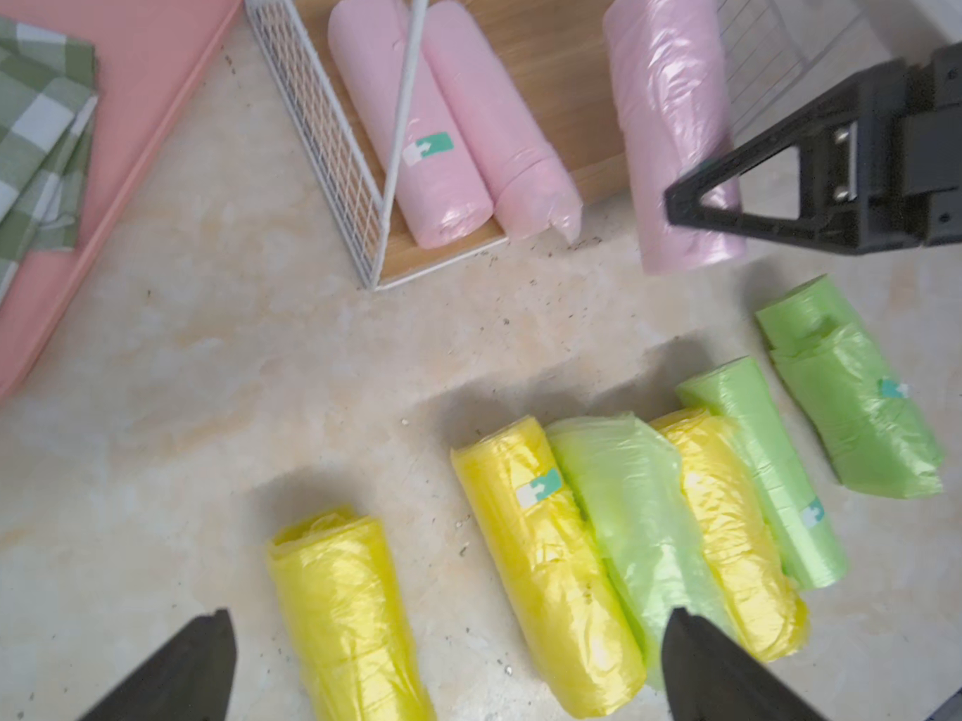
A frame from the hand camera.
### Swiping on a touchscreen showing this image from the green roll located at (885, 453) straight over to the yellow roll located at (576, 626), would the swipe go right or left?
left

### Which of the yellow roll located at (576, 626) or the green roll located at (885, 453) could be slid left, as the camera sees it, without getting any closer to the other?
the yellow roll

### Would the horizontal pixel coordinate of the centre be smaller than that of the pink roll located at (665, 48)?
yes

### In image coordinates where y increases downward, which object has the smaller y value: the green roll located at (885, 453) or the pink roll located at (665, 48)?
the pink roll

